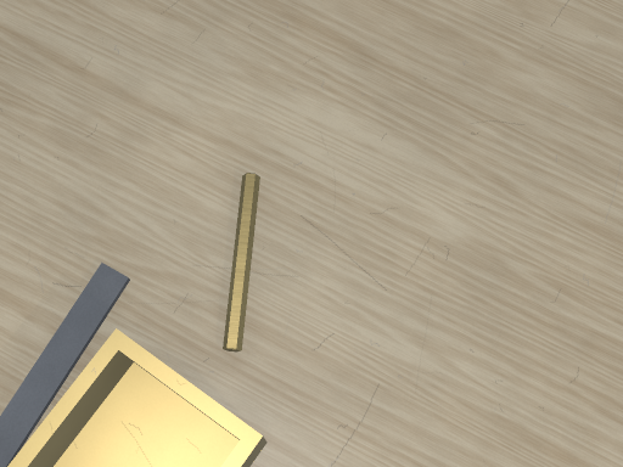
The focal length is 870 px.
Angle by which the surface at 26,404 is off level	0 deg
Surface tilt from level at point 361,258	0 deg
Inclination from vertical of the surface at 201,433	90 deg
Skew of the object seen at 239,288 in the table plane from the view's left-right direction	85 deg
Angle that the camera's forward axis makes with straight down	17 deg
